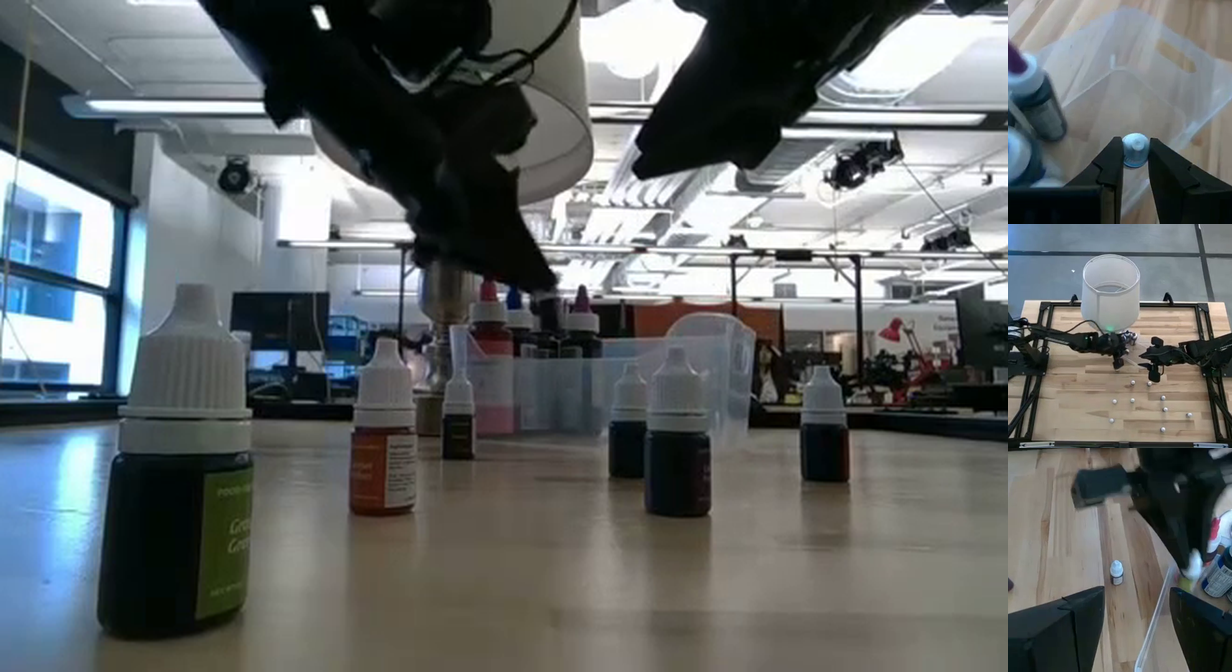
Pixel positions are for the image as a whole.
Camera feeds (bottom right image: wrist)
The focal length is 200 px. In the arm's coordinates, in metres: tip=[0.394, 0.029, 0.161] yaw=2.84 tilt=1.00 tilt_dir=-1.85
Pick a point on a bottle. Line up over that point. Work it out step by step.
Bottle: pixel (1190, 569)
Going straight down, the gripper lands at: (1134, 656)
Error right in the image ≈ 0.052 m
Error up in the image ≈ 0.052 m
Image right, in the arm's axes = (cos(yaw), sin(yaw)) = (cos(2.84), sin(2.84)) = (-0.955, 0.297)
Image up, in the arm's axes = (-sin(yaw), cos(yaw)) = (-0.297, -0.955)
Move = error right × image right + error up × image up = 0.052 × (-0.955, 0.297) + 0.052 × (-0.297, -0.955) = (-0.065, -0.034) m
New position = tip + move = (0.394, 0.029) + (-0.065, -0.034) = (0.329, -0.005) m
Distance to move = √((-0.065)² + (-0.034)²) = 0.073 m
Lined up already (within 0.02 m)? 0.073 ≥ 0.02, so no
